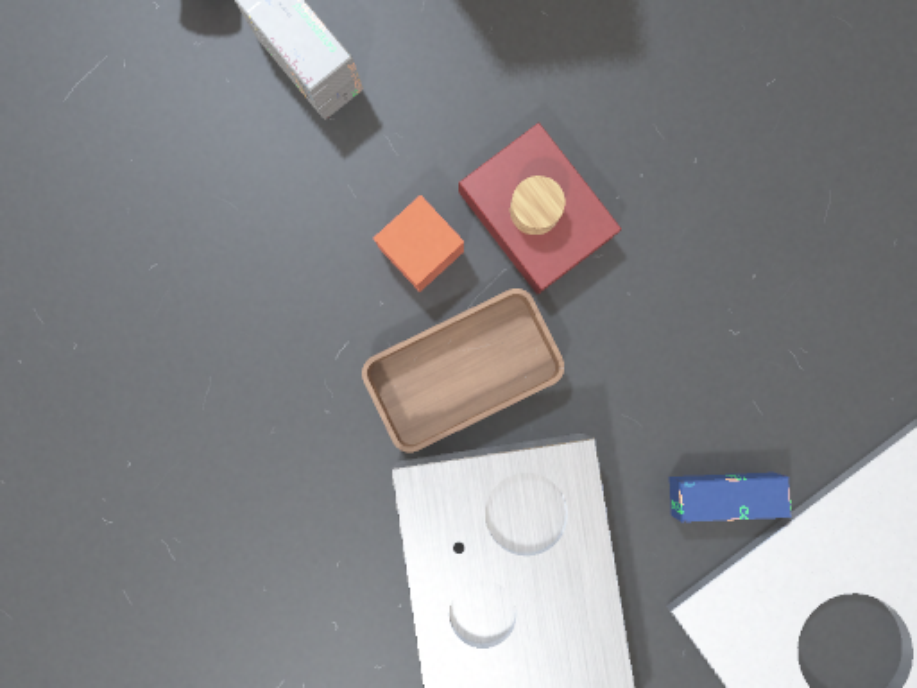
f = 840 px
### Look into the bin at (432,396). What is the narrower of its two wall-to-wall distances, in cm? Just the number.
4.3

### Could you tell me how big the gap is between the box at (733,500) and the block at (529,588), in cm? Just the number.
3.6

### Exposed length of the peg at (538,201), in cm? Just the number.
1.7

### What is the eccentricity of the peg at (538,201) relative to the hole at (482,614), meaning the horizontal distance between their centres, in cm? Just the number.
18.1

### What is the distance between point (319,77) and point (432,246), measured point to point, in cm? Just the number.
8.9

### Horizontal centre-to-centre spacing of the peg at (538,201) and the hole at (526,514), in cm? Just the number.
13.7

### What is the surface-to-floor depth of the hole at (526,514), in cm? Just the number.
0.7

